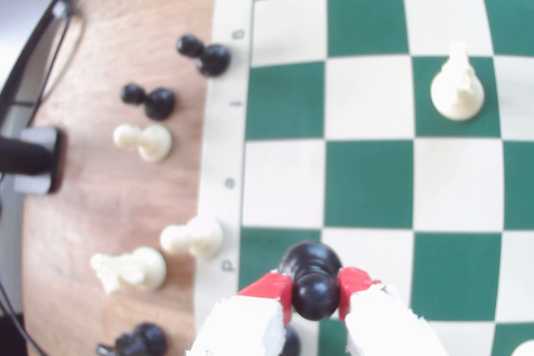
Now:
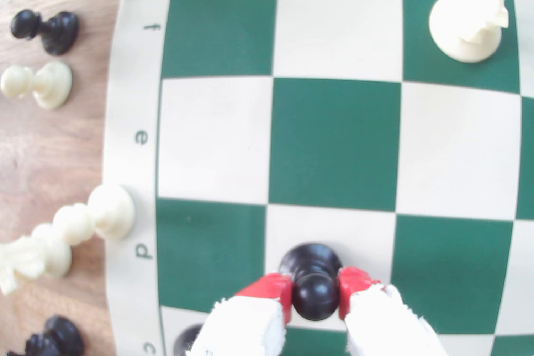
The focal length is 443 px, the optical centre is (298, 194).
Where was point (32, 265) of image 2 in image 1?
[134, 275]
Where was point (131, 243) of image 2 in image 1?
[219, 260]
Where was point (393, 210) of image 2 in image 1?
[411, 228]
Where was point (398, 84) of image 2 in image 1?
[412, 140]
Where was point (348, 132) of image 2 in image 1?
[378, 175]
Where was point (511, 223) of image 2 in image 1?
[500, 234]
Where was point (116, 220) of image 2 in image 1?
[208, 242]
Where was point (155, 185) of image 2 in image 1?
[240, 217]
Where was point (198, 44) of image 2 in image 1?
[271, 116]
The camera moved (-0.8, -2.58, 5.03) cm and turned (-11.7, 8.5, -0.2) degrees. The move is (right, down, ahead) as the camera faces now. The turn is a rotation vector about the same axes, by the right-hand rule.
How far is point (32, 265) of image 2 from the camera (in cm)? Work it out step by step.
Same point in image 1: (134, 275)
Lens distortion: too large to triangulate
Estimated depth: about 12.7 cm
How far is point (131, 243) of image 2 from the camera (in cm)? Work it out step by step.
Same point in image 1: (219, 260)
Lens distortion: too large to triangulate
Estimated depth: about 13.9 cm
